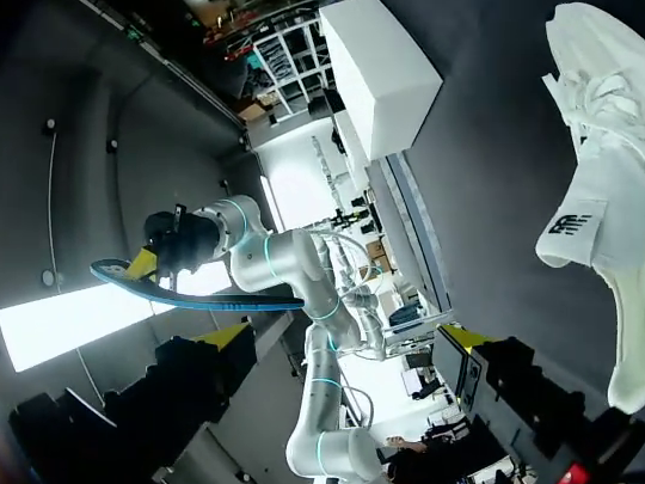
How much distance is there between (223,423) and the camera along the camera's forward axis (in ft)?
8.03

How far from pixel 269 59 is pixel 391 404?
22.578 ft

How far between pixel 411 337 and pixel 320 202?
11.049 feet

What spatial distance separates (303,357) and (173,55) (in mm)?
6030

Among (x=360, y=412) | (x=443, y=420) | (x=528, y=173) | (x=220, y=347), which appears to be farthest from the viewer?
(x=360, y=412)

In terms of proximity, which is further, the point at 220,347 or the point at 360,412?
the point at 360,412

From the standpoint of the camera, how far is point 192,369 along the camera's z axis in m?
0.07

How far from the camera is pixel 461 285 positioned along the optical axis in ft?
2.32

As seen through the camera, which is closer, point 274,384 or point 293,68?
point 293,68

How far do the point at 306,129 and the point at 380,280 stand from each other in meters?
3.30

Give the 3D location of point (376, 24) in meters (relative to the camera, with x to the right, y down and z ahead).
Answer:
(0.098, -0.444, 0.359)

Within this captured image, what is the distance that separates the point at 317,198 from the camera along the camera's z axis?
4.84 meters

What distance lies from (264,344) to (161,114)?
3819 millimetres

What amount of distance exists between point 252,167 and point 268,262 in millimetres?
4988

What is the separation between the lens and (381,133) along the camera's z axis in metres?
0.53

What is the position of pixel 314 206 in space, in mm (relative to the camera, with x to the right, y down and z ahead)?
(-154, -696, 4854)

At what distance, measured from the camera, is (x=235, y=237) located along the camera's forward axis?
0.45 metres

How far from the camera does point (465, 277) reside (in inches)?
25.67

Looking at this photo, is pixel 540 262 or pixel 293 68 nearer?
pixel 540 262

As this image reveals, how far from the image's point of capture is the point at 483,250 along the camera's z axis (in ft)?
1.56

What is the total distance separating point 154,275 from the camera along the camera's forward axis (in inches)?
10.06

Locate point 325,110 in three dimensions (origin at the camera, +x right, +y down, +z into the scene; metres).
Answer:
(0.015, -2.368, 4.093)

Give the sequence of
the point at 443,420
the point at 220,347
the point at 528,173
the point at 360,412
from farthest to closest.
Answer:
1. the point at 360,412
2. the point at 443,420
3. the point at 528,173
4. the point at 220,347
